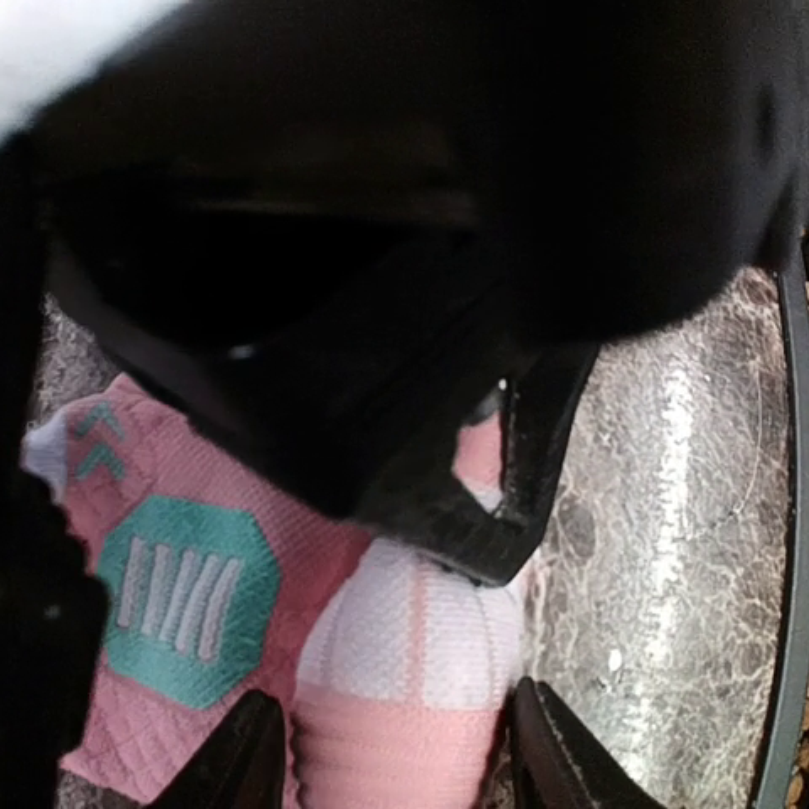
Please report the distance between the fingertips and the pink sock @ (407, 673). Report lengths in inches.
0.4 inches
